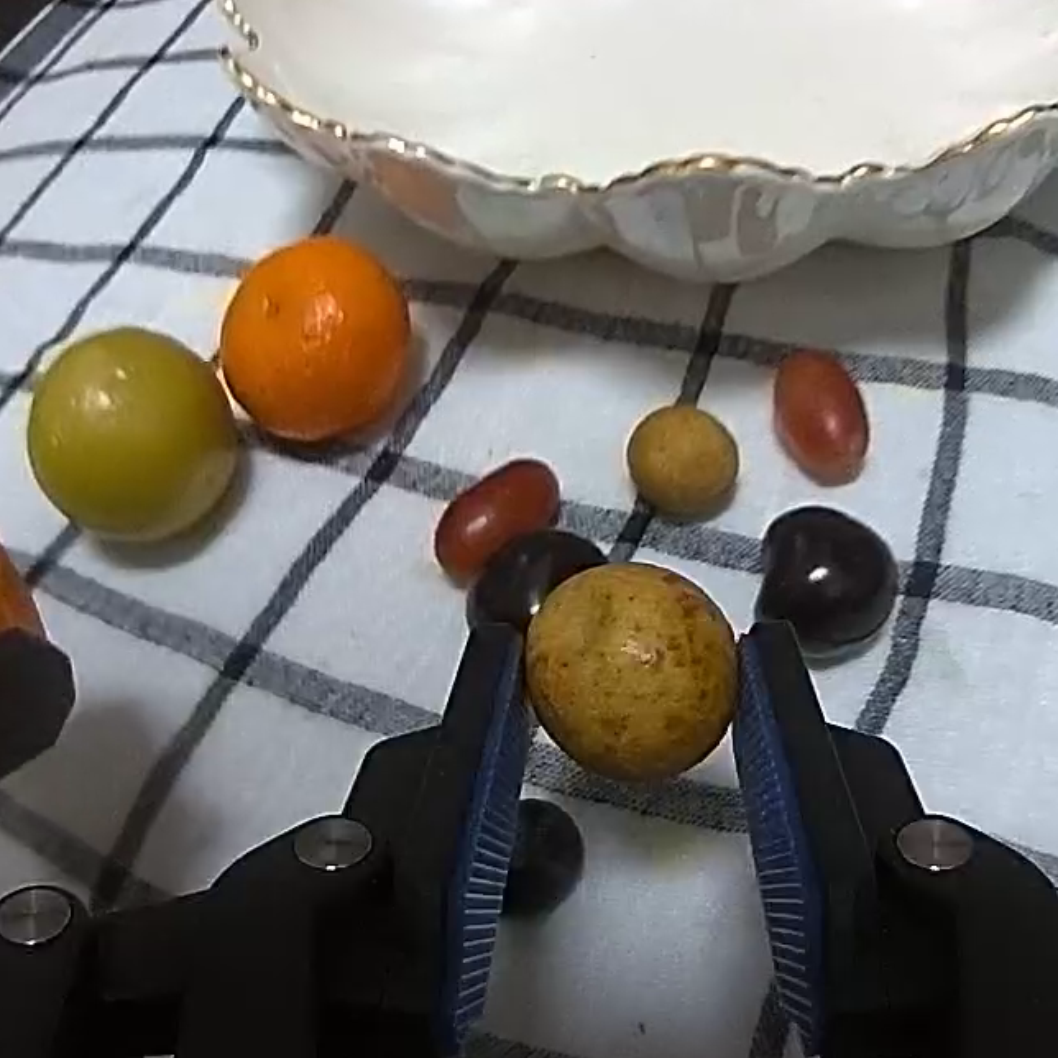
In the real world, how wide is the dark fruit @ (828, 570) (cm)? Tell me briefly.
For the dark fruit @ (828, 570), the width is 2.5 centimeters.
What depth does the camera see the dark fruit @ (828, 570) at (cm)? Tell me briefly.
The camera is separated from the dark fruit @ (828, 570) by 17.7 centimeters.
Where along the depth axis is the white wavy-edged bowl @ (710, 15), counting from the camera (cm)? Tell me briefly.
The range from the camera to the white wavy-edged bowl @ (710, 15) is 32.6 centimeters.
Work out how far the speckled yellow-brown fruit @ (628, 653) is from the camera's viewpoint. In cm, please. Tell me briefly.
Relative to the camera, the speckled yellow-brown fruit @ (628, 653) sits at a depth of 11.0 centimeters.
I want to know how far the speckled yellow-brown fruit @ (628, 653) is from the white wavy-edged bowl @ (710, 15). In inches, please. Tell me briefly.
The speckled yellow-brown fruit @ (628, 653) and the white wavy-edged bowl @ (710, 15) are 10.5 inches apart.
